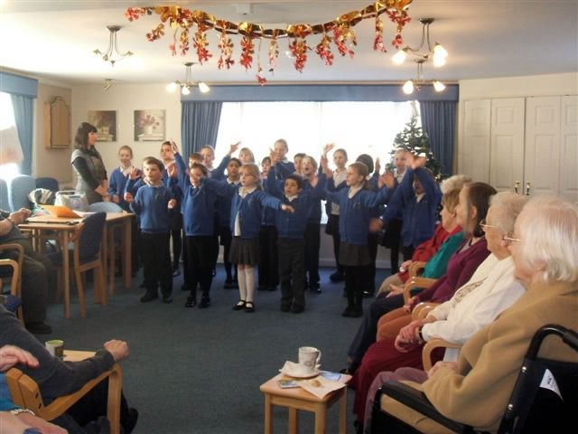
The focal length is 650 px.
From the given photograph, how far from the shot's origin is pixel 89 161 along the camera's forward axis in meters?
7.00

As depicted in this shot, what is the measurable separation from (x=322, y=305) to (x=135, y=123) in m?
4.52

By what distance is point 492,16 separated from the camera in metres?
4.95

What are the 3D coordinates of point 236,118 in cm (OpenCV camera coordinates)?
(-74, -138, 911)

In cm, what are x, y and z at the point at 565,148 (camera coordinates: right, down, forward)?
(342, -84, 800)

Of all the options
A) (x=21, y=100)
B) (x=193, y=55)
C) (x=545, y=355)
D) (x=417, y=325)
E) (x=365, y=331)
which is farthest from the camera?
(x=21, y=100)

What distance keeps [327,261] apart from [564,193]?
3145 millimetres

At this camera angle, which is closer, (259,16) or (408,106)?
(259,16)

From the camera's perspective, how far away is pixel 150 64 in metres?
7.43

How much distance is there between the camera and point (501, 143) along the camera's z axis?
328 inches

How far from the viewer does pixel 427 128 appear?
339 inches

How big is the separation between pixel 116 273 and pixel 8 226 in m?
2.69

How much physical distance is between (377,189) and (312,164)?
77 cm

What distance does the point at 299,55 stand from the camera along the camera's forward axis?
422 cm

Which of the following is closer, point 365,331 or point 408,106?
point 365,331

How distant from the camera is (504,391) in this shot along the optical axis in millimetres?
1819

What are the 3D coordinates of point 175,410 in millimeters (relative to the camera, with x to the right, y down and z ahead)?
(-621, 1061, 3547)

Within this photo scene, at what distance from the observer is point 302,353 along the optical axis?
9.30ft

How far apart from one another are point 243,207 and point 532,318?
426 cm

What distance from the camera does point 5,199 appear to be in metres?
7.66

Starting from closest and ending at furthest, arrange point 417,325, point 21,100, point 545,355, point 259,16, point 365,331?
point 545,355 → point 417,325 → point 365,331 → point 259,16 → point 21,100

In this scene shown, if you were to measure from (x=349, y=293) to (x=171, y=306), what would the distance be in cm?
167

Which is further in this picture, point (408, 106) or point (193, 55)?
point (408, 106)
